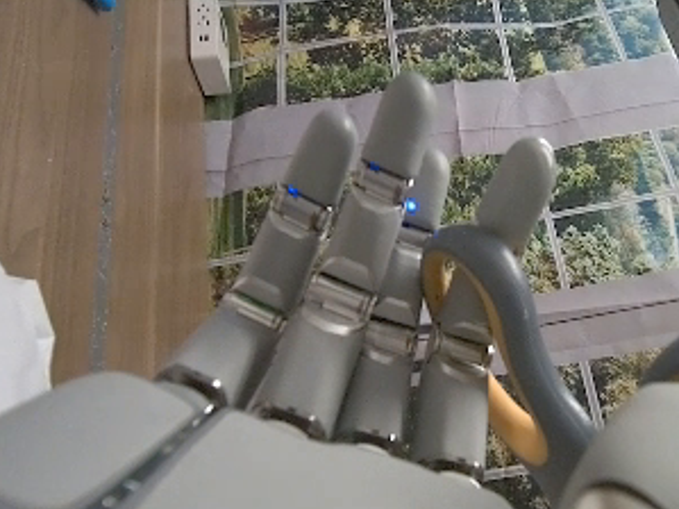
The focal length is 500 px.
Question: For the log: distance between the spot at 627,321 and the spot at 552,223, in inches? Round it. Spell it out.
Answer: seven inches

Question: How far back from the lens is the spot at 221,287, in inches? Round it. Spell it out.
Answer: thirty inches

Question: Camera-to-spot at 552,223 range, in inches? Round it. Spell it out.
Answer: twenty-eight inches

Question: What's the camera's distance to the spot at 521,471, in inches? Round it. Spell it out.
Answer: twenty-two inches

